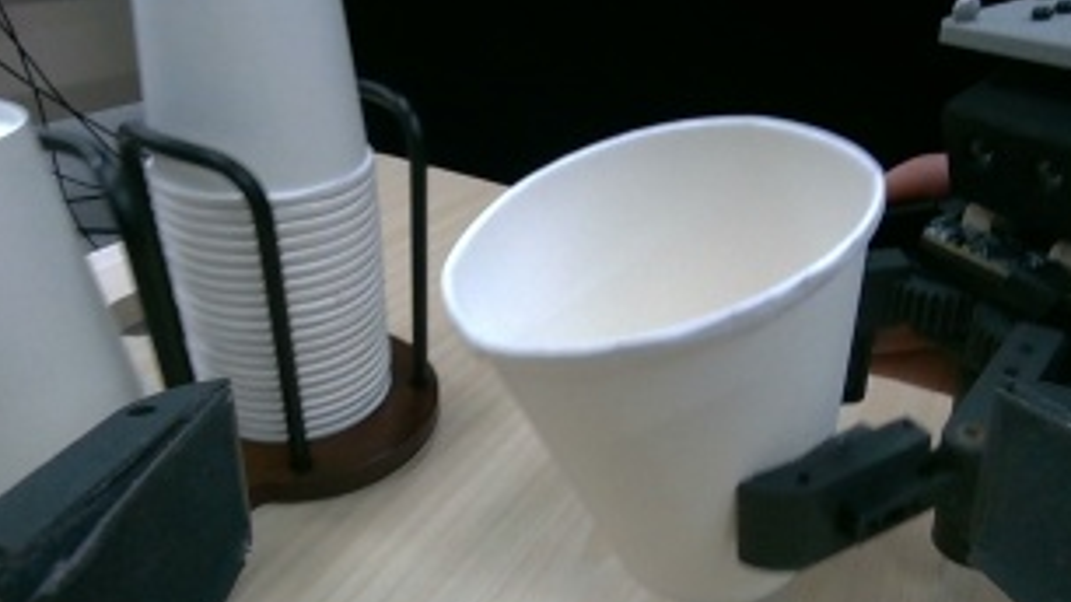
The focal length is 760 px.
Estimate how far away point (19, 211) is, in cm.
17.7
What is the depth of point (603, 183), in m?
0.177
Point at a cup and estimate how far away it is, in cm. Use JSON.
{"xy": [684, 348], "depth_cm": 12.4}
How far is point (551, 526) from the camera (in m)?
0.275
